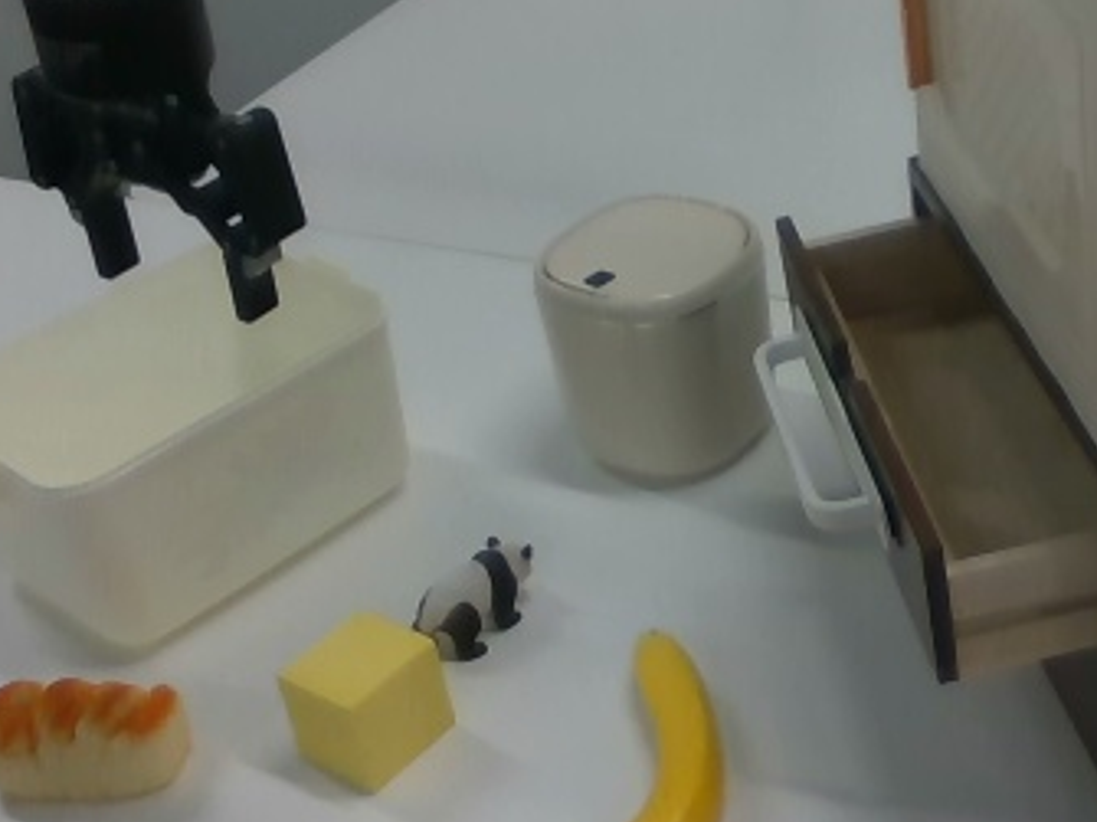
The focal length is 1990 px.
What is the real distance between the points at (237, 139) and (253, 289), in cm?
8.1
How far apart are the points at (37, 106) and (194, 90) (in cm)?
9.8
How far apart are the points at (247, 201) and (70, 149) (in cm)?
14.0
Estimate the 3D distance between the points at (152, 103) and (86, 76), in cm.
3.3
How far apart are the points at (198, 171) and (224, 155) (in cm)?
4.0
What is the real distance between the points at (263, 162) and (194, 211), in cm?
4.1
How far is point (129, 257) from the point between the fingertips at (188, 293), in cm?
4.5
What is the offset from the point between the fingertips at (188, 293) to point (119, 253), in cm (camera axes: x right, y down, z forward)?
-3.8, -2.0, 1.5
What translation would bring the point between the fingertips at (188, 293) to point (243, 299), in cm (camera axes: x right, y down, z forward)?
3.6, 0.5, -3.7
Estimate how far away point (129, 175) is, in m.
0.912
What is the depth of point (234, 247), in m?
0.895
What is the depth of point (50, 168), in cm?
94.2
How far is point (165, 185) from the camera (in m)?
0.891
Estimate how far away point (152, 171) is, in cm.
89.1
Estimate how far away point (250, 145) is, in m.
0.868
